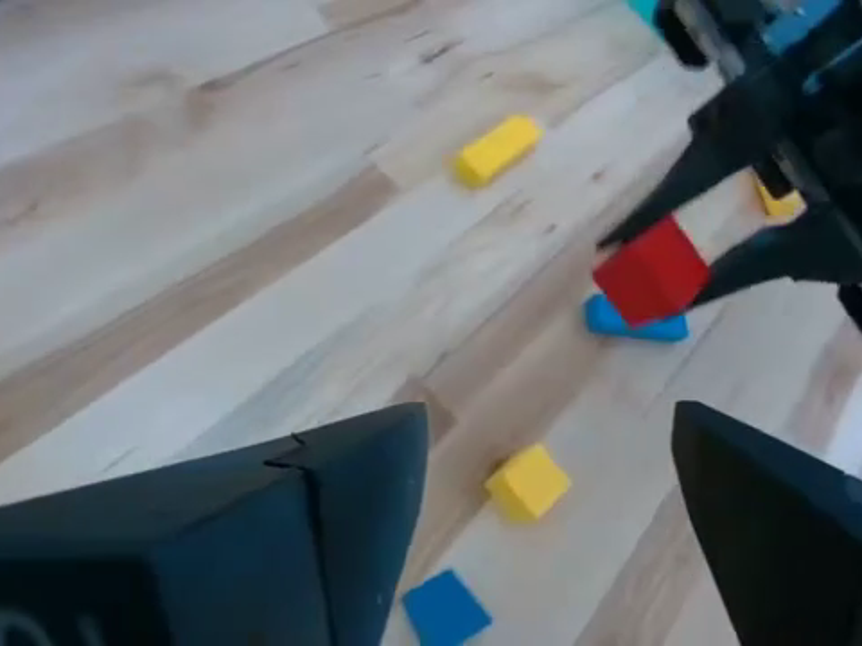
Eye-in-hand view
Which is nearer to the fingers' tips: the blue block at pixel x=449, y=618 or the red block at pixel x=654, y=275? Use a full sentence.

Considering the blue block at pixel x=449, y=618 and the red block at pixel x=654, y=275, the one nearest the gripper tips turns out to be the red block.

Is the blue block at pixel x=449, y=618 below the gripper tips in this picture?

Yes.

